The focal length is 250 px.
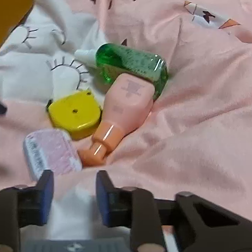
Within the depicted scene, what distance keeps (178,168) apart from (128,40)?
0.585ft

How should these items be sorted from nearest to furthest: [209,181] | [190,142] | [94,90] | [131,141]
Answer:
[209,181] < [190,142] < [131,141] < [94,90]

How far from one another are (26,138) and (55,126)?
3.9cm

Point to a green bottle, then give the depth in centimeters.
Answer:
(132, 65), 27.0 centimeters

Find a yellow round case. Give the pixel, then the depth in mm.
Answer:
(75, 114), 269 mm

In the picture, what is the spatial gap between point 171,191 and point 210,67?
13.9 cm

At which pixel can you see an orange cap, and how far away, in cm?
(109, 136), 25.0 cm

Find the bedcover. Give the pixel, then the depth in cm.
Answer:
[235,124], 21.1 cm

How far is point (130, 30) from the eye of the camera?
0.310 metres

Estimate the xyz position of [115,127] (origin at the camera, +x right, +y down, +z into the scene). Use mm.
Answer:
(-10, 2, 254)

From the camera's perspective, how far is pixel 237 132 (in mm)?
206

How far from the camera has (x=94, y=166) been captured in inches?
9.50

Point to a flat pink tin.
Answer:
[50, 155]

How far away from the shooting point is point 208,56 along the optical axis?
26.4 centimetres

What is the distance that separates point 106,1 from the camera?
0.333 m

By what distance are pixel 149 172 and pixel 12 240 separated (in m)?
0.167

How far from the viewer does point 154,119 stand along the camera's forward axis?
262mm

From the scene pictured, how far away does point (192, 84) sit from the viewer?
0.869 ft

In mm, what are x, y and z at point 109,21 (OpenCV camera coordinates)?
(-18, -137, 322)

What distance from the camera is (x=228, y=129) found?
21.1 cm

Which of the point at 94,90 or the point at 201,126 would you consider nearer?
the point at 201,126

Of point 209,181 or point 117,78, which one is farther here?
point 117,78
